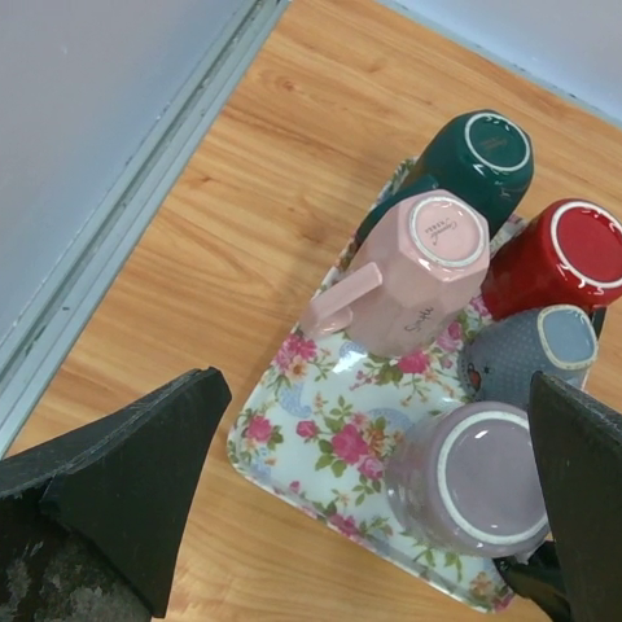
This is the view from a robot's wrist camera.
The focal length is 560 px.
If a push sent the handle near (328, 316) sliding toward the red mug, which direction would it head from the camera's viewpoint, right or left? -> right
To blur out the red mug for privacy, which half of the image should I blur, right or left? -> right
